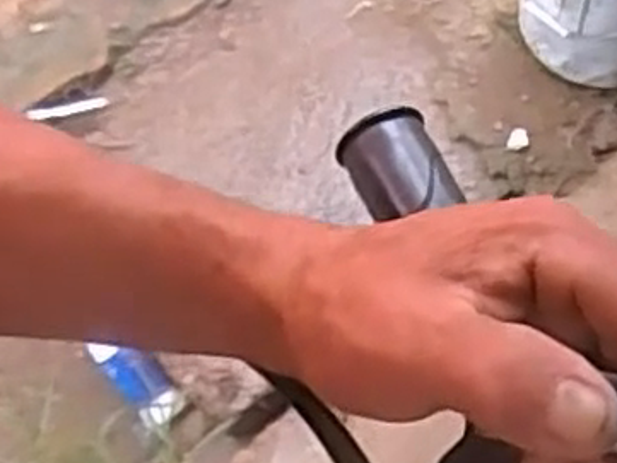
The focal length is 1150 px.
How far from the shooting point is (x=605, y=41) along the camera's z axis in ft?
5.352

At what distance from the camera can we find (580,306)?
11.52 inches

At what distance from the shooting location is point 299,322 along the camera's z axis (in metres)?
0.313

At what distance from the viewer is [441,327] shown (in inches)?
10.99

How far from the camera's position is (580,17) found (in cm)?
160.0

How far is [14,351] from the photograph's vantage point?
1.780m

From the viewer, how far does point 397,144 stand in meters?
0.418

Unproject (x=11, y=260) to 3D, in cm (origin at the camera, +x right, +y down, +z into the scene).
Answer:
(-8.7, 0.8, 36.7)

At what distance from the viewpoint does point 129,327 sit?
379mm

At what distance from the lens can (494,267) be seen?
29.8 cm
